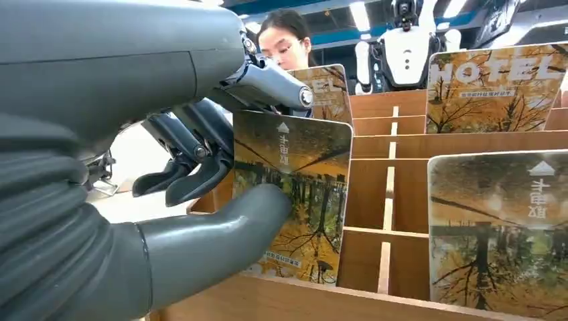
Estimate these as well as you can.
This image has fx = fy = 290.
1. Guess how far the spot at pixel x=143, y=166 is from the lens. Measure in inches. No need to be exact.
21 inches
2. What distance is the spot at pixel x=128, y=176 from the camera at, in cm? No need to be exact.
56 centimeters
